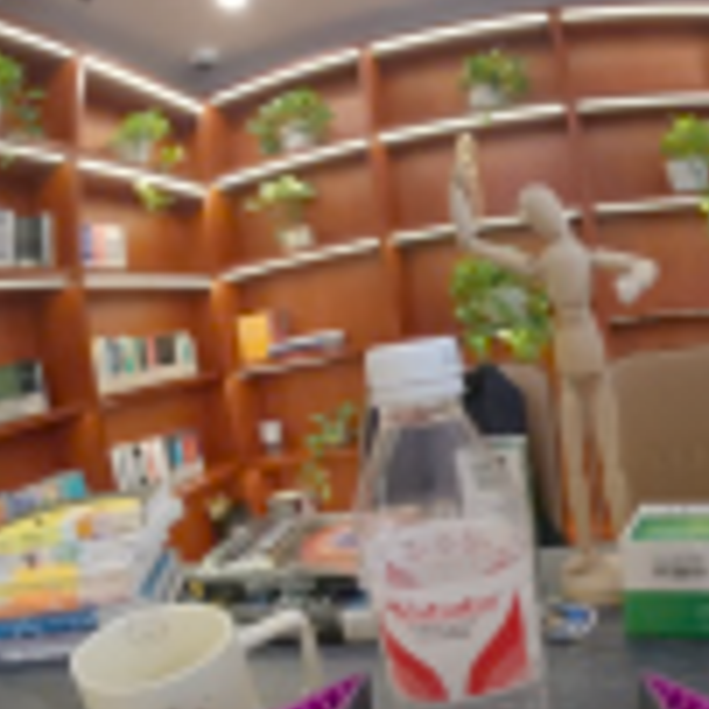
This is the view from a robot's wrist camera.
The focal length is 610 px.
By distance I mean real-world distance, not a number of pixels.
Straight-line distance, point (x=52, y=347) to point (x=263, y=214)? No need to be exact. Tell me briefly.

Roughly 1.2 metres in a straight line.

dist point (x=193, y=361) to point (x=459, y=136)? No need to be exact. Tell me briefly.

Best guess: 1.4 metres.

How far off is point (x=368, y=544) from whoever took this picture? No need to be exact. Tell me briefly.

Somewhere near 0.2 metres.

Say which is more distant from the camera: point (x=52, y=347) or point (x=459, y=136). Answer in a sentence.

Point (x=459, y=136) is farther.

What is the depth value of point (x=628, y=558)? No need to be exact. Answer in a sentence.

The camera is 0.4 metres from point (x=628, y=558).

